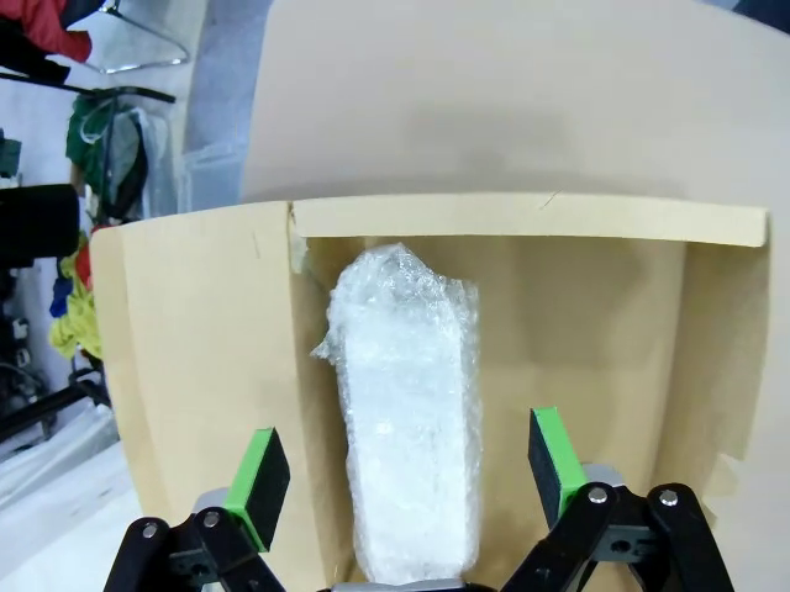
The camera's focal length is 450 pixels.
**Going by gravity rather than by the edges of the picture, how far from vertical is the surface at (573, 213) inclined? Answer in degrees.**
80

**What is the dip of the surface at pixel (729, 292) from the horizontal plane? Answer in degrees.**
90

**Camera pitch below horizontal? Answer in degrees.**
72

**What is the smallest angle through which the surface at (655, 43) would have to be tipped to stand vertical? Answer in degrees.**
90

